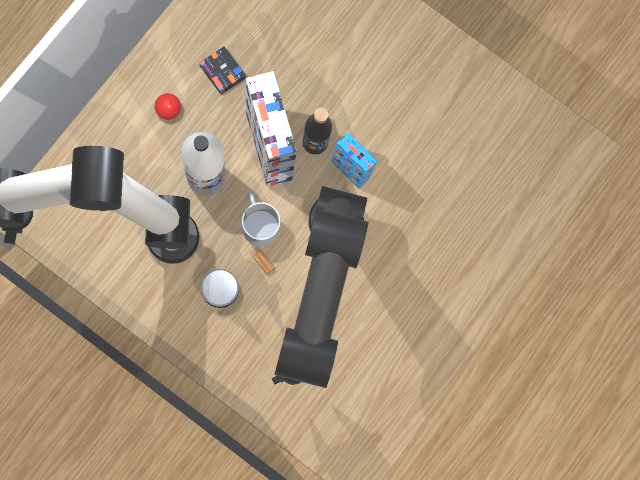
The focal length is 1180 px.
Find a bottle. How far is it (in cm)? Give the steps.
Location: (204, 163)
Opposite edges: (184, 166), (223, 161)
Size in pixels = sqrt((223 - 184)^2 + (166 - 161)^2) = 39 px
True size ≈ 8.2 cm
Depth = focal length * true size / size in pixels = 1180 * 8.2 / 39 = 248.1 cm
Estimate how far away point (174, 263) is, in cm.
266.8
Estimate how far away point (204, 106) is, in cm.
274.3
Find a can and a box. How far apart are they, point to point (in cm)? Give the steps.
Can: pixel (220, 288), depth ≈ 263.5 cm
Box: pixel (222, 70), depth ≈ 273.3 cm
Offset in the image plane ≈ 50.1 cm
Depth offset = 273.3 - 263.5 = 9.8 cm
Total distance = sqrt(offset in the image plane^2 + depth offset^2) = sqrt(50.1^2 + 9.8^2) = 51.0 cm
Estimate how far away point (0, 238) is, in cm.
314.3
